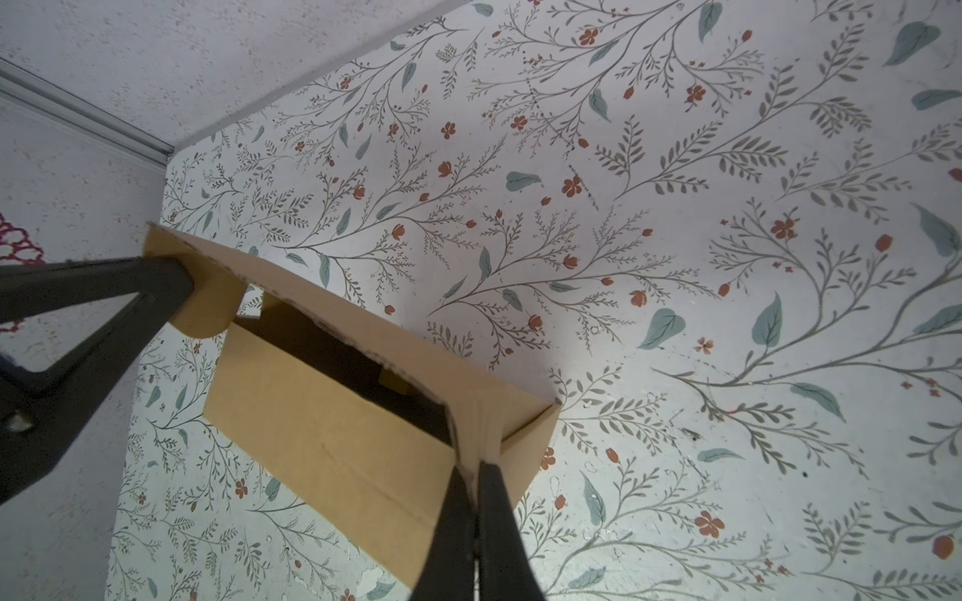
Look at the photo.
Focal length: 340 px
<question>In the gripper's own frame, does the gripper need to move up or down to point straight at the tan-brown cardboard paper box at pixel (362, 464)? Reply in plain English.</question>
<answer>For pointing at the tan-brown cardboard paper box at pixel (362, 464), the required vertical shift in the gripper's frame is down.</answer>
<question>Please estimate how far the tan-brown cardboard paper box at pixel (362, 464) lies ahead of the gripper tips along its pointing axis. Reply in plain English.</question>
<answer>Along the tool axis, the tan-brown cardboard paper box sits beyond the tool tip by 2.8cm.</answer>
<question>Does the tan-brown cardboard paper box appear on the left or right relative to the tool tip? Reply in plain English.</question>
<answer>To bring the tool in line with the tan-brown cardboard paper box, nudge it left.</answer>
